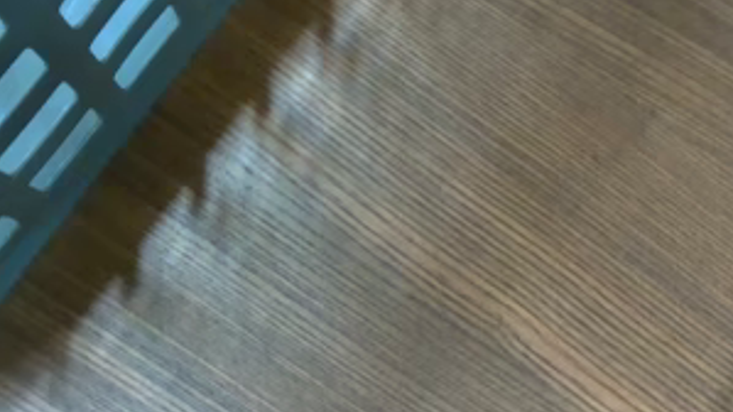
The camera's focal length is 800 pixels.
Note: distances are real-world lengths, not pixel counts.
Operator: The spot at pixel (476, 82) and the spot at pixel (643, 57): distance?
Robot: 0.063 meters
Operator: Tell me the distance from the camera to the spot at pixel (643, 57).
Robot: 0.287 meters
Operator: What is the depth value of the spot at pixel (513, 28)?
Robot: 0.293 meters
